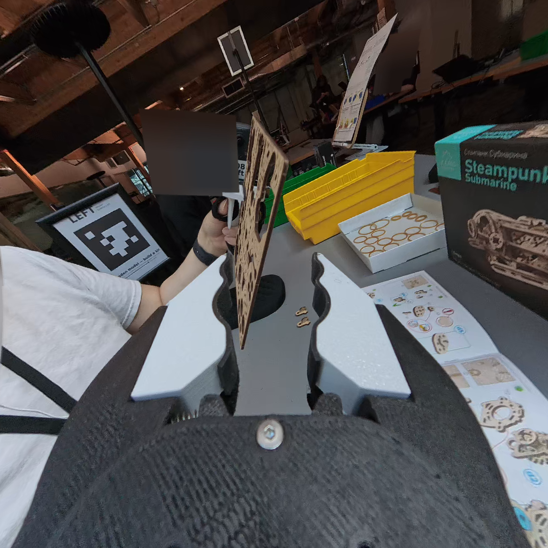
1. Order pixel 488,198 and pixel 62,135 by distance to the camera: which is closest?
Pixel 488,198
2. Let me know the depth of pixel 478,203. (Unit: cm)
Approx. 24.2 centimeters
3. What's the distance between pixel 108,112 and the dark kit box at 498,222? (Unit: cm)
Approx. 593.4 centimeters
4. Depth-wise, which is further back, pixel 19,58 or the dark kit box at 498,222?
Pixel 19,58
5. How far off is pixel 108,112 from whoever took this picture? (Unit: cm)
Approx. 422.9 centimeters
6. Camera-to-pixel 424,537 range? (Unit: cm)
Approx. 3.8 centimeters
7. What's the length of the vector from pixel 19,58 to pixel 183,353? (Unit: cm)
Approx. 500.3 centimeters
